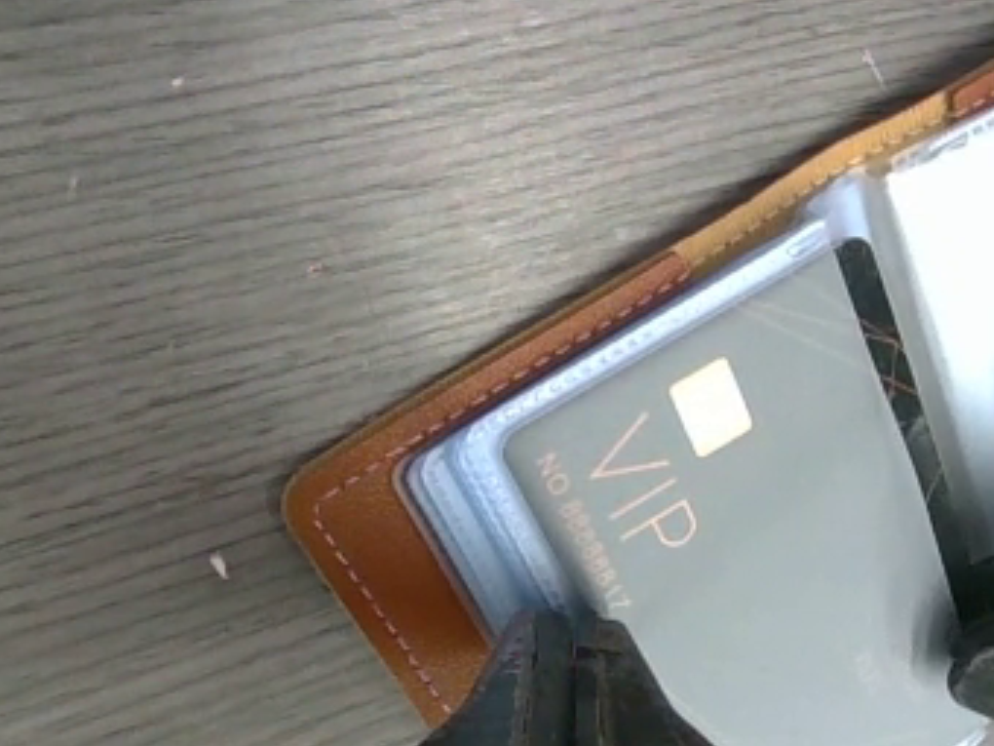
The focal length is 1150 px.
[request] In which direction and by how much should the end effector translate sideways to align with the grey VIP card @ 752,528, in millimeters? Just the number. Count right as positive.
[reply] +25
